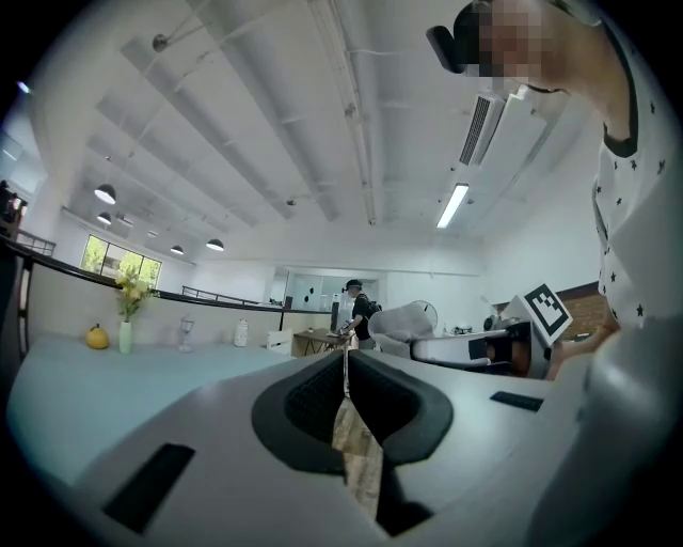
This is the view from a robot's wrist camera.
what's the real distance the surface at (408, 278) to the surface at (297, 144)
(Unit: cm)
357.0 cm

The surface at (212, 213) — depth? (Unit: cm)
404.6 cm

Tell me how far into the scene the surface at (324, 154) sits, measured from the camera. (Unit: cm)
246.0 cm

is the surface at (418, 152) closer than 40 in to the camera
no

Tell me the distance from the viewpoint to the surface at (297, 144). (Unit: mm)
2309 mm

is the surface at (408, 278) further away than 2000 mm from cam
yes

